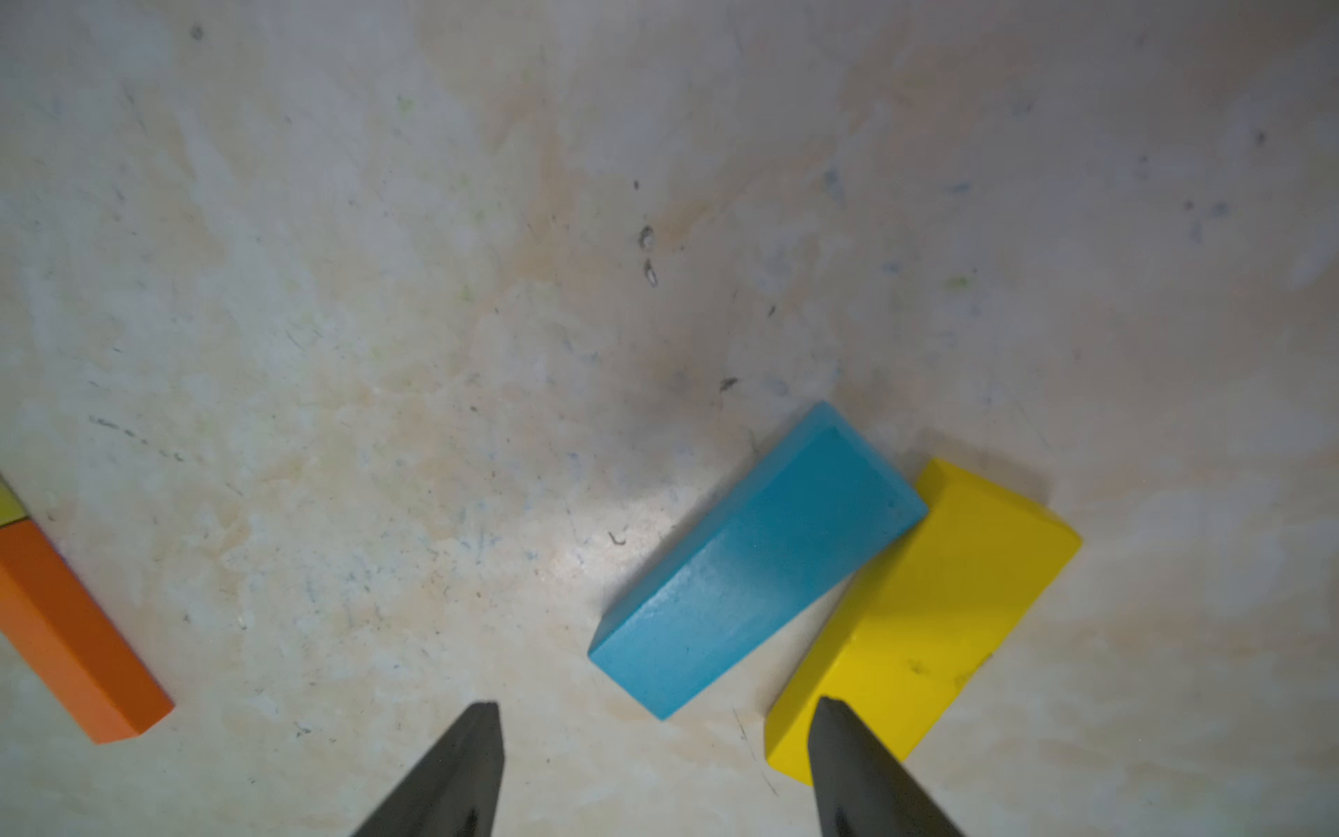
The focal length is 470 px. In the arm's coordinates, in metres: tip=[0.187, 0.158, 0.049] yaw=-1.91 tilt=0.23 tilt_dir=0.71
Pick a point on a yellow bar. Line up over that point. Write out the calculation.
Yellow bar: at (932, 605)
Spot straight below the gripper: (684, 623)
Offset right in the picture ≈ 0.056 m
Offset up in the picture ≈ 0.012 m
Picture right, in the arm's axes = (cos(yaw), sin(yaw)) = (cos(-1.91), sin(-1.91)) = (-0.333, -0.943)
Picture up, in the arm's axes = (-sin(yaw), cos(yaw)) = (0.943, -0.333)
Move = offset right × picture right + offset up × picture up = 0.056 × (-0.333, -0.943) + 0.012 × (0.943, -0.333) = (-0.007, -0.057) m
Goal = tip + move = (0.187, 0.158) + (-0.007, -0.057) = (0.180, 0.101) m
Length of the move = √((-0.007)² + (-0.057)²) = 0.057 m
Lined up before the move (within 0.02 m)? 0.057 ≥ 0.02, so no
